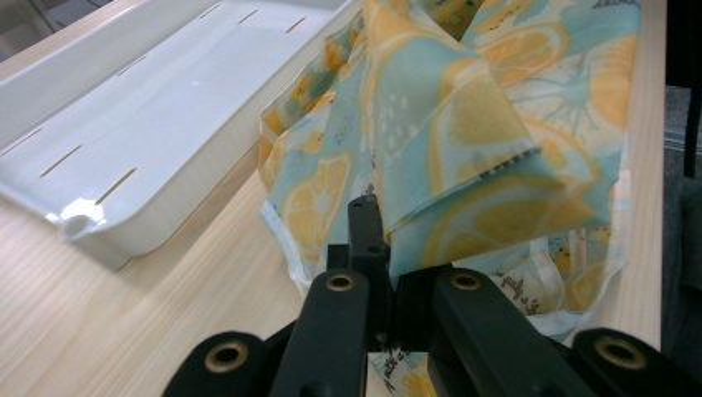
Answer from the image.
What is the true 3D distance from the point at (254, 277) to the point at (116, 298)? 75 millimetres.
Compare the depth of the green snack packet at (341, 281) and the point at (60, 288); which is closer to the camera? I can't answer that: there isn't a green snack packet in the photo.
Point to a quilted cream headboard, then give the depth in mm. There isn't a quilted cream headboard in this view.
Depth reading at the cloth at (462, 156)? 67 millimetres.
